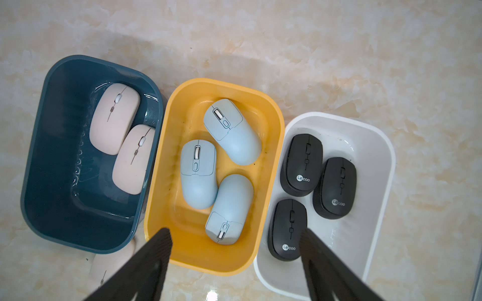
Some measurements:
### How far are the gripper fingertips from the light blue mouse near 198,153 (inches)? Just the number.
7.3

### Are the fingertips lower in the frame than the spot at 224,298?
no

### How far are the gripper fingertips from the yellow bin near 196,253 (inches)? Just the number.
7.8

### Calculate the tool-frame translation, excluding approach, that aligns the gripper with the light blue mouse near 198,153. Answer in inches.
2.4 left and 1.6 down

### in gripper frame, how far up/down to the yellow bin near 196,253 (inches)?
6.4 down

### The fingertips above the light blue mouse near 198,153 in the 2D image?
no

